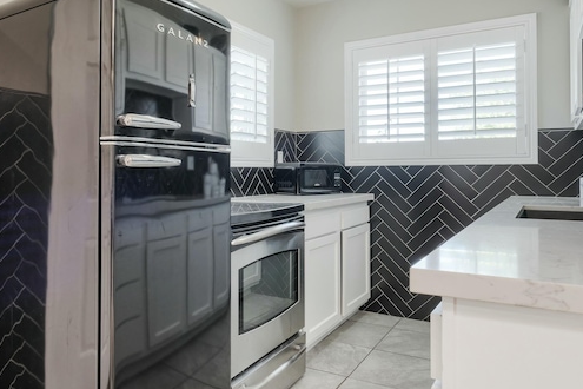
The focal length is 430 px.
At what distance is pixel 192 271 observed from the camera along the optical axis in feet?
5.15

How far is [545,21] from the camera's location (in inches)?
118

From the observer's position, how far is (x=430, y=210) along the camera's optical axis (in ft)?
11.0

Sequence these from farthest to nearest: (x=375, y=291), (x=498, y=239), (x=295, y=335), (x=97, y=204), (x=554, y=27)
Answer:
(x=375, y=291), (x=554, y=27), (x=295, y=335), (x=97, y=204), (x=498, y=239)

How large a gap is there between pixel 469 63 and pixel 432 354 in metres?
2.83

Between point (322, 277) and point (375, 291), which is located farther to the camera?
point (375, 291)

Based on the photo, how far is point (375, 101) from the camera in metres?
3.53

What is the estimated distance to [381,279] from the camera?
353cm

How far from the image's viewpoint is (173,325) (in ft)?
4.92

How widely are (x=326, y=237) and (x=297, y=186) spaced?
2.10 feet

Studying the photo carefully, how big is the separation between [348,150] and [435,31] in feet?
3.62

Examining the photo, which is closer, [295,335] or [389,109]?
[295,335]

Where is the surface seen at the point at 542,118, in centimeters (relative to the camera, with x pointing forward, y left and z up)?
(303, -170, 52)

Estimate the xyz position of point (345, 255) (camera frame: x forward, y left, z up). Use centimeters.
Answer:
(304, -37, -42)

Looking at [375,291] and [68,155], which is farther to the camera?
[375,291]

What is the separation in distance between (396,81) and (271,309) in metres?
2.16

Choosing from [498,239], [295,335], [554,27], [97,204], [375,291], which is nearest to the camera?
[498,239]

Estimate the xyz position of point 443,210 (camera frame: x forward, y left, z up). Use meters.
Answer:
(3.31, -1.13, -0.12)

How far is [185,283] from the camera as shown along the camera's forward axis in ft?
5.05

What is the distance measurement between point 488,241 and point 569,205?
4.80ft

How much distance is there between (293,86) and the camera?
383 cm

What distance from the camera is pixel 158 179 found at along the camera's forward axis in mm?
1398

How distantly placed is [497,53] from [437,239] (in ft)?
4.56
